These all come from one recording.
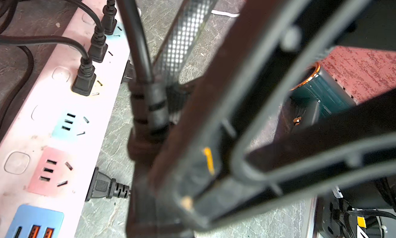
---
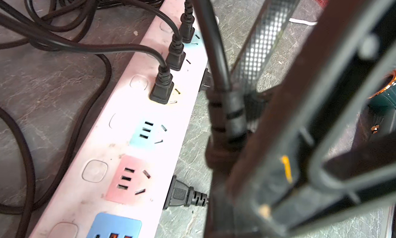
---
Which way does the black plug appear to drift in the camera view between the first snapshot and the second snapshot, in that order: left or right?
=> Right.
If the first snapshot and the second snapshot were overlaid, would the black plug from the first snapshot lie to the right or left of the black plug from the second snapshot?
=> Left.
